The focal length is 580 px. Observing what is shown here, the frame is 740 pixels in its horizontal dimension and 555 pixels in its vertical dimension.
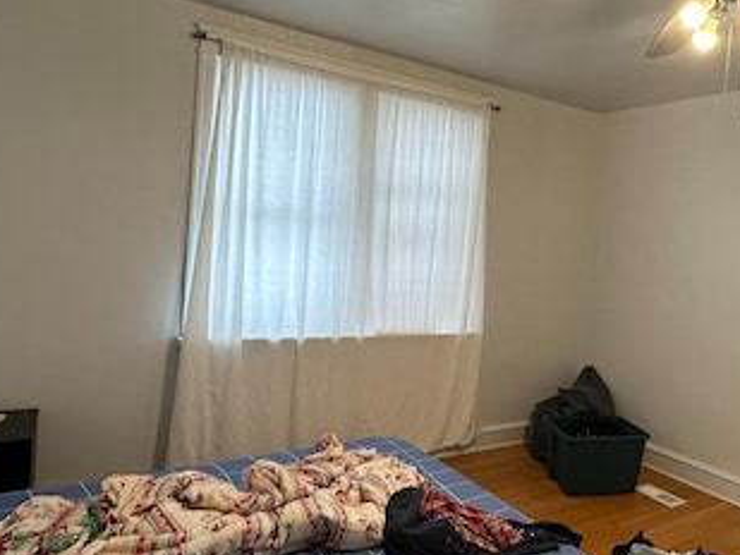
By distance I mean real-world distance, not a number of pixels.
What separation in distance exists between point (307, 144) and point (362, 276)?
0.78 meters

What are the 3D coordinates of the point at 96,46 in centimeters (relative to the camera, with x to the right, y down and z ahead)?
(-113, -103, 288)

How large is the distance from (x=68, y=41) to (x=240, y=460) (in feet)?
6.37

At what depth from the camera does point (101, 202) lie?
2.96 metres

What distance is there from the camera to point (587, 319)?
4.17 m

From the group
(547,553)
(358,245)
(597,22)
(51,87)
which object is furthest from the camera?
(358,245)

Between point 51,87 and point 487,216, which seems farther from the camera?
point 487,216

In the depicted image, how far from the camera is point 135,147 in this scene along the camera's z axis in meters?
2.98

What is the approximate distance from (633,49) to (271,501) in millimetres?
2562

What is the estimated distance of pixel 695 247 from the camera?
3353mm

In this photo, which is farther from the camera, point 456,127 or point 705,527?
point 456,127

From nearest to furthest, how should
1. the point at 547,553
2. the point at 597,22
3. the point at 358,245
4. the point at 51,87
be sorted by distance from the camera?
1. the point at 547,553
2. the point at 597,22
3. the point at 51,87
4. the point at 358,245

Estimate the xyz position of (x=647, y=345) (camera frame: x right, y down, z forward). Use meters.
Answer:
(1.93, 0.47, 3.67)

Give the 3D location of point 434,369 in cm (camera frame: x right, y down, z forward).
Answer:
(46, 58, 367)

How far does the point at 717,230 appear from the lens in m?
3.21

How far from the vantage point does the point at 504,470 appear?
11.8 ft

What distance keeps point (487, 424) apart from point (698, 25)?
9.87 ft

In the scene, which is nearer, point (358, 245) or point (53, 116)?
point (53, 116)

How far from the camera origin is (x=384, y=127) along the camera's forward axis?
3.35 meters

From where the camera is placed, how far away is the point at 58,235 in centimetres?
291

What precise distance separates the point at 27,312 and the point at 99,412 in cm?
54

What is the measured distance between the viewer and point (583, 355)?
4207 mm

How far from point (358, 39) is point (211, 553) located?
97.4 inches
